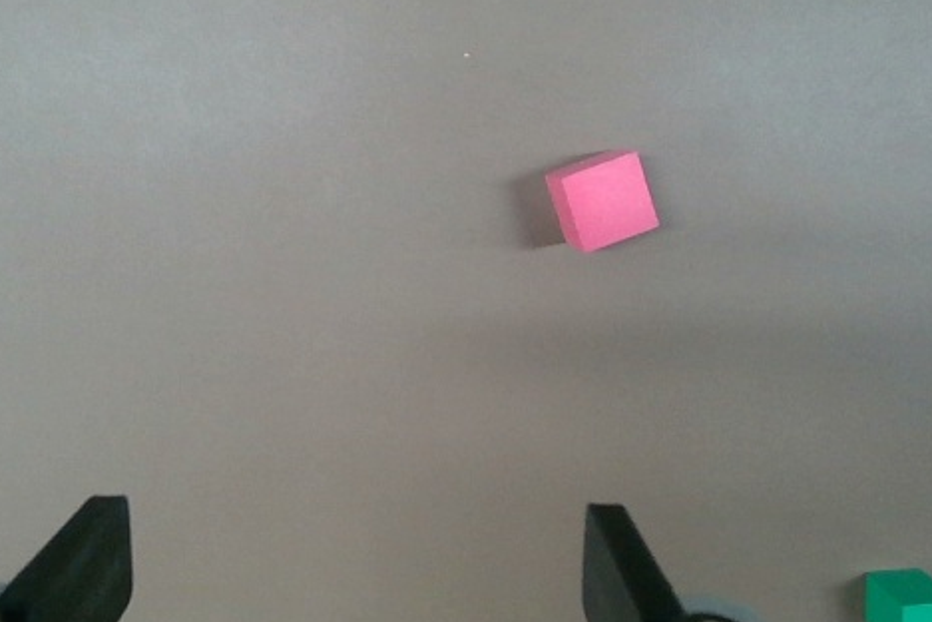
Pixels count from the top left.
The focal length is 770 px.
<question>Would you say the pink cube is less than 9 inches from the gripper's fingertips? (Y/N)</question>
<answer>N</answer>
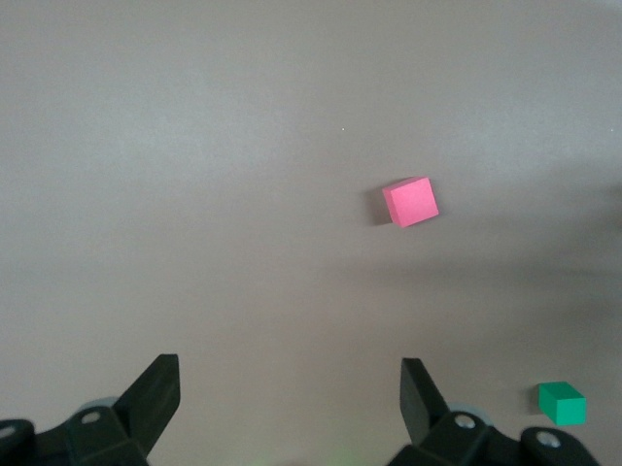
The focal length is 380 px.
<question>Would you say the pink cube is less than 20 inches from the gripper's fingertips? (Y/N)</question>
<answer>Y</answer>
